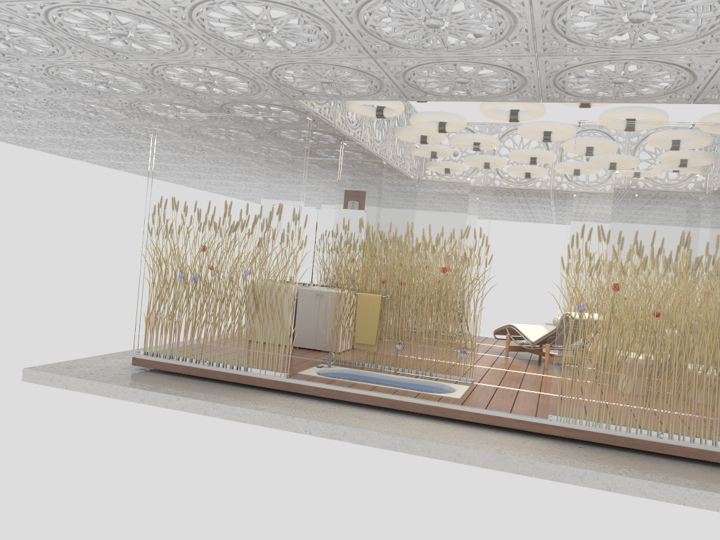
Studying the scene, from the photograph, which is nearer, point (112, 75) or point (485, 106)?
point (112, 75)

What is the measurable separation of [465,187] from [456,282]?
105cm

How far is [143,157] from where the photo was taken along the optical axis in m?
11.9

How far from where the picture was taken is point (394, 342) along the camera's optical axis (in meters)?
7.12

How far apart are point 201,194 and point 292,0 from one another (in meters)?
3.05

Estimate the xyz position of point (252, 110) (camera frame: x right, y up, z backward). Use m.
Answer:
(-1.19, 1.78, -6.95)

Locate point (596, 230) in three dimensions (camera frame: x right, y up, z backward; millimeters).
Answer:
(2012, 332, -5301)

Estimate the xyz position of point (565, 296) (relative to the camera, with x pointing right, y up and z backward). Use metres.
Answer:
(1.77, -0.23, -5.37)

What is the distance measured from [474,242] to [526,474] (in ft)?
9.14

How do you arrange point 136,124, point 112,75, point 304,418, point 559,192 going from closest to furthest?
1. point 304,418
2. point 112,75
3. point 136,124
4. point 559,192

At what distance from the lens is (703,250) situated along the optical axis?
5.05 meters

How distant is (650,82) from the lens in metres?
4.76

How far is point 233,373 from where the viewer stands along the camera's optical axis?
636 centimetres

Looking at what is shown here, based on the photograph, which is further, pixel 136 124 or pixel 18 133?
pixel 18 133

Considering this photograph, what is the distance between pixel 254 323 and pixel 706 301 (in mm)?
4060

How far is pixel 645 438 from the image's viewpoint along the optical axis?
5.18m

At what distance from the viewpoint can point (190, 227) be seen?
6.52 metres

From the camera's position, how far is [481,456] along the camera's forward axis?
193 inches

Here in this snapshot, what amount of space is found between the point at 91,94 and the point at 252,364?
11.5 feet

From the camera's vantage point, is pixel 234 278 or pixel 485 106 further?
pixel 485 106

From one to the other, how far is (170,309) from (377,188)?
2.66m

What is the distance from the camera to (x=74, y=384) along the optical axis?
6118 mm

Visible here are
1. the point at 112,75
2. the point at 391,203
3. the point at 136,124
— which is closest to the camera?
the point at 112,75
